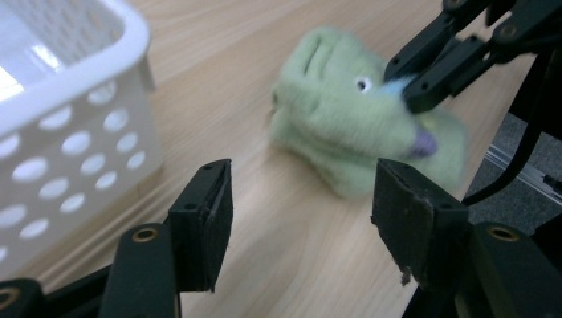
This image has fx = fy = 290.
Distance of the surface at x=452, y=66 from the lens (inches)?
4.9 in
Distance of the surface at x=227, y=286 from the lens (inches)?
5.1 in
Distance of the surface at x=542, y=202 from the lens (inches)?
39.4 in
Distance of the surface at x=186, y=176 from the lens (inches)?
6.1 in
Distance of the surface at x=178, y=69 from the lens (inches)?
7.7 in
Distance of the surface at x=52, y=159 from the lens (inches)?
3.7 in
